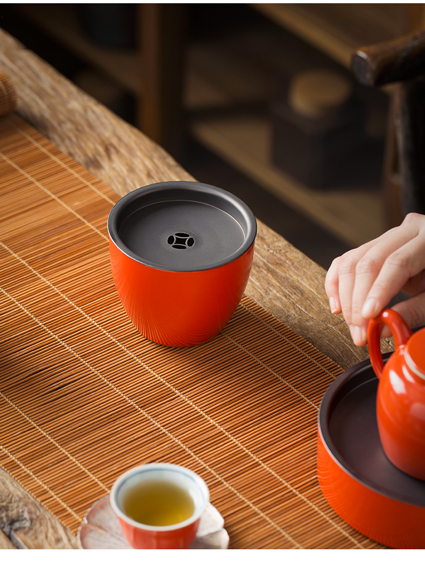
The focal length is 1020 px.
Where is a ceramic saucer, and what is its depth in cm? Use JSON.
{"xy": [113, 537], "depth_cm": 74.0}
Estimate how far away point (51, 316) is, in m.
0.921
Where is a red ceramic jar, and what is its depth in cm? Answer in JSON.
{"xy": [180, 259], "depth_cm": 84.0}
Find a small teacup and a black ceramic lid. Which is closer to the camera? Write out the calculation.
Small teacup: at (159, 505), depth ~ 72.8 cm
Black ceramic lid: at (181, 226), depth ~ 87.5 cm
Comparison: 72.8 < 87.5
Answer: small teacup
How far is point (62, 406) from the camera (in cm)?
84.0
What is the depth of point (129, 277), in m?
0.838
